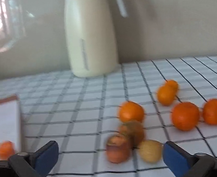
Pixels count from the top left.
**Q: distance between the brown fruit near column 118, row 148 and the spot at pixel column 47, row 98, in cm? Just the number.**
27.0

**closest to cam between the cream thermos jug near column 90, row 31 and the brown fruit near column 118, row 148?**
brown fruit

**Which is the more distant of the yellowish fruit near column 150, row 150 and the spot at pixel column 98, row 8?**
spot at pixel column 98, row 8

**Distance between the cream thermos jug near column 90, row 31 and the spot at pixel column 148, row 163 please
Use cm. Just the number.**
36.2

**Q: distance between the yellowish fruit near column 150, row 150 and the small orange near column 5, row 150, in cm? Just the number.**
17.9

